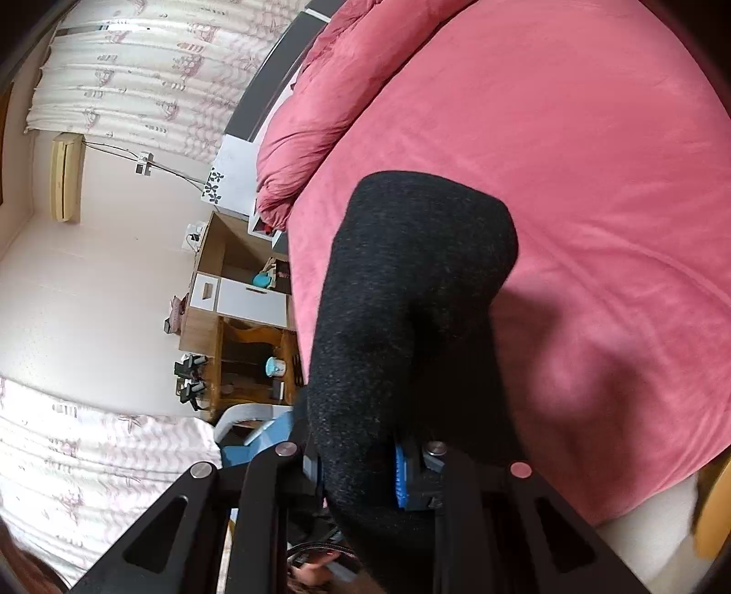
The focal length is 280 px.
<question>Next: the spot at x=264, y=174 or the pants at x=402, y=297, which is closer to the camera?</question>
<answer>pants at x=402, y=297</answer>
<question>Please tell me the depth of the spot at x=552, y=146 as seen from the camera. Measure in mm. Leave out the unit.</question>
<answer>230</answer>
<question>Of the spot at x=549, y=457 and the spot at x=172, y=131, which is a longer way from the camera?</question>
<answer>spot at x=172, y=131</answer>
<question>How far off is the spot at x=226, y=351 from whoever took this picture, in mm? Leave out the unit.</question>
<answer>1692</answer>
<question>Which is closer to the camera if you compare the spot at x=453, y=174 and the spot at x=408, y=128?</question>
<answer>spot at x=453, y=174</answer>
